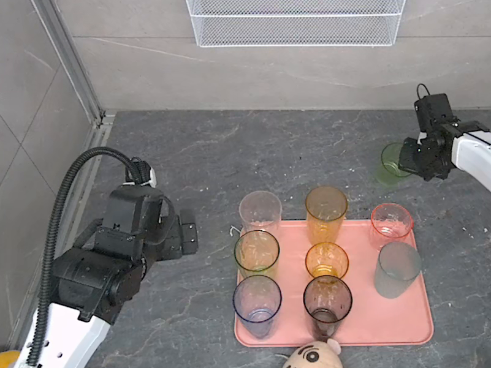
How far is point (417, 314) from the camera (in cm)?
87.3
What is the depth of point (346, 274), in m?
0.837
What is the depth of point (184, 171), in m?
1.107
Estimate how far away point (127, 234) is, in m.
0.519
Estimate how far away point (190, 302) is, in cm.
89.4
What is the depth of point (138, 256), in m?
0.542
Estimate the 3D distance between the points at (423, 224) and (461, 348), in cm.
26.6
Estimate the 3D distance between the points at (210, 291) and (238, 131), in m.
0.445
